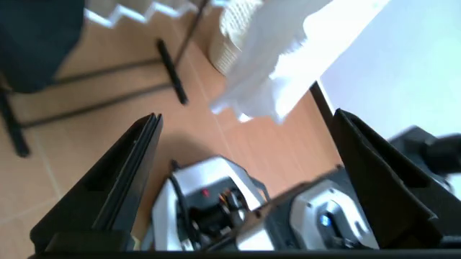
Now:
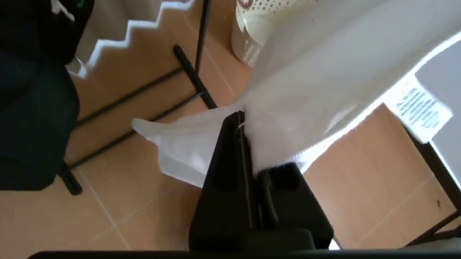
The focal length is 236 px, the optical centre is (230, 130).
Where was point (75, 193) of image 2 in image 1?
[24, 155]
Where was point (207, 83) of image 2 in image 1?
[182, 79]
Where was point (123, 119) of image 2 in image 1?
[92, 92]
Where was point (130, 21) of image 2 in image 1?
[119, 5]
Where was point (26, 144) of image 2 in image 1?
[40, 47]
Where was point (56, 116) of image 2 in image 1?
[68, 38]
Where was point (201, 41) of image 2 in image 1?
[192, 30]
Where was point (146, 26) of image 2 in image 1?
[135, 17]
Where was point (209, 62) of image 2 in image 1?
[187, 62]
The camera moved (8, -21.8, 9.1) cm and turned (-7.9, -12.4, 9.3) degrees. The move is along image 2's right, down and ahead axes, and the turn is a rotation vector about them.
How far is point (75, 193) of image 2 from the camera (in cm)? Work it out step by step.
Same point in image 1: (24, 155)
Lens distortion: too large to triangulate
Depth: about 110.2 cm
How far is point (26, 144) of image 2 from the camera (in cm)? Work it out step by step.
Same point in image 1: (40, 47)
Lens distortion: too large to triangulate
Depth: about 45.1 cm
